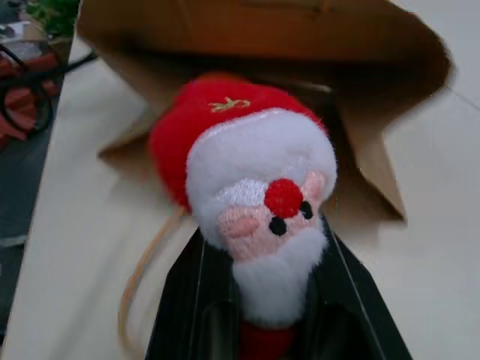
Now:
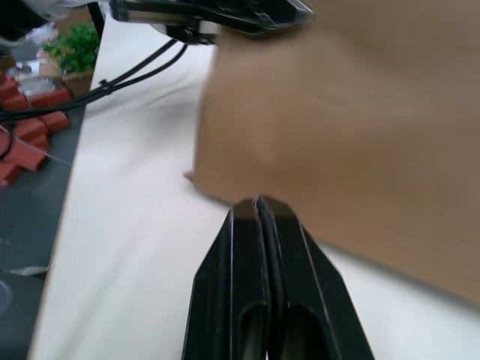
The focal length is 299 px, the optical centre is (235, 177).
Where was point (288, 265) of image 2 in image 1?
on the gripper
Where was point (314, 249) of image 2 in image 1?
on the gripper
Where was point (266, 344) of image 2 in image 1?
on the gripper
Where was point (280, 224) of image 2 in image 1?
on the gripper
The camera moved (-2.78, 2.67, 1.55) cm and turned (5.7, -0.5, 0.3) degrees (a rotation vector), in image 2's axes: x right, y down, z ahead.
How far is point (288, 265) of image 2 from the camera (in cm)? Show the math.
Same point in image 1: it moves with the camera, so can't triangulate
Estimated depth: about 6.2 cm
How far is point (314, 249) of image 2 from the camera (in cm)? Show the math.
Same point in image 1: it moves with the camera, so can't triangulate
Estimated depth: about 6.9 cm
